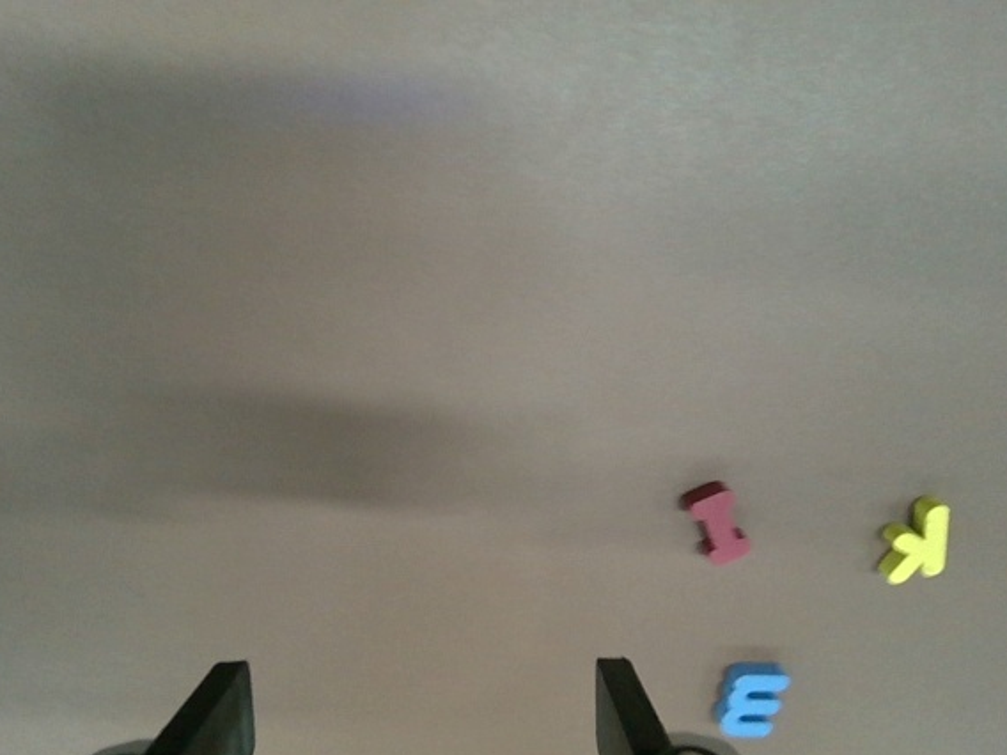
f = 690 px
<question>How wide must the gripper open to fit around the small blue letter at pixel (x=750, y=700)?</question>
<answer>Around 2.6 cm.</answer>
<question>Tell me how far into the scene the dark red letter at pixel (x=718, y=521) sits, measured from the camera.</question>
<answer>Around 25.5 cm.</answer>
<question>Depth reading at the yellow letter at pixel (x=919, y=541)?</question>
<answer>Around 26.5 cm.</answer>
